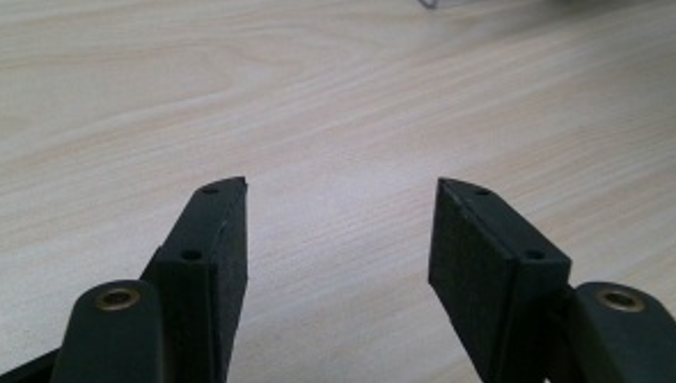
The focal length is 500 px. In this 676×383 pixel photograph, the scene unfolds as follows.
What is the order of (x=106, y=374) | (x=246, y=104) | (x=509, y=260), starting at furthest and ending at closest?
(x=246, y=104) → (x=509, y=260) → (x=106, y=374)

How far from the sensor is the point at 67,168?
0.160 meters

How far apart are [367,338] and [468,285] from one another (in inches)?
2.33

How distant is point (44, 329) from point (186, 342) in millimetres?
77

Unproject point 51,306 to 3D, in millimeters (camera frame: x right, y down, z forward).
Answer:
(-81, 32, 134)

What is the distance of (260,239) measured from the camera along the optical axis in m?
0.158

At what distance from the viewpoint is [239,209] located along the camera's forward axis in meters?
0.103

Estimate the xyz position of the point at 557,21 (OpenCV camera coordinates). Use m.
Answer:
(0.109, -0.084, 0.259)

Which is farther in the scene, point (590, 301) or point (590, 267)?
point (590, 267)

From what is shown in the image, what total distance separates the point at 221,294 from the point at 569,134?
18.0 centimetres

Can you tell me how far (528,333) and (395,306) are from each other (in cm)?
7.4

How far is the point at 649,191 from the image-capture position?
202mm

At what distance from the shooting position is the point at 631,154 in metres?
0.213

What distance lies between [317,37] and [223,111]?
2.35 inches

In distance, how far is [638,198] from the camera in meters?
0.199

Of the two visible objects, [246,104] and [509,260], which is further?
[246,104]

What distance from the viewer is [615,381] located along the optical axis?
0.060m

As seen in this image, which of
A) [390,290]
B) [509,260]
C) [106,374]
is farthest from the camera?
[390,290]

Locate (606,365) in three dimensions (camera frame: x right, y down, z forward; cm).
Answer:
(3.4, 2.2, 6.3)

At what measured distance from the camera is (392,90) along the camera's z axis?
209mm

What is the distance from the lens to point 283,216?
16.5cm

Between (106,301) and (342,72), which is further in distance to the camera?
(342,72)

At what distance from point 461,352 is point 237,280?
0.268 feet
